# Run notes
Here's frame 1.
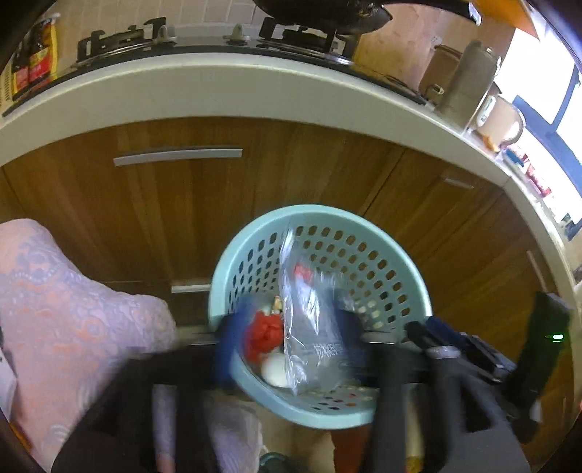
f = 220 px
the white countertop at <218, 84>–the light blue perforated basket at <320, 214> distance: 20.9cm
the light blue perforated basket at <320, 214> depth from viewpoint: 30.2cm
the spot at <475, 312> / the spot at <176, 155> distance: 84.8cm
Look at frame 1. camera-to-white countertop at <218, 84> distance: 14.6cm
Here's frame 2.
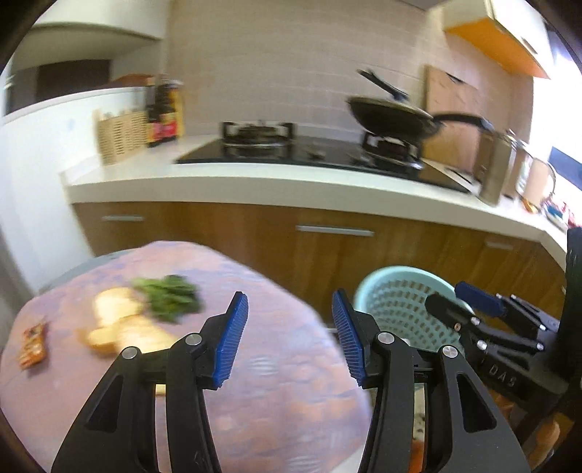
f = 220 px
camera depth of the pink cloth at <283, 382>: 19.5cm
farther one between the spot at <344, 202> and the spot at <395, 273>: The spot at <395, 273>
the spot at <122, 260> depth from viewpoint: 30.6cm
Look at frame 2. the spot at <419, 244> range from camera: 43.6cm
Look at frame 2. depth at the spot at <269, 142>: 56.5cm
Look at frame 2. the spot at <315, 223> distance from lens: 41.6cm
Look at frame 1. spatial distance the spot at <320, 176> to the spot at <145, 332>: 27.2cm
